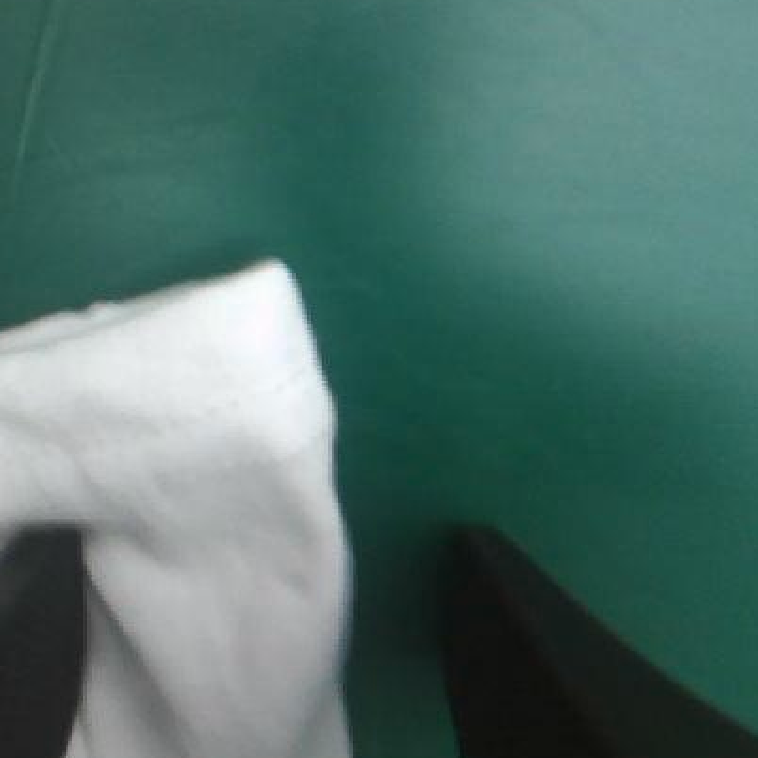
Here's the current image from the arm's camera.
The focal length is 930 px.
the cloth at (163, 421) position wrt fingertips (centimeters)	left 1.2, up 2.8, back 0.7
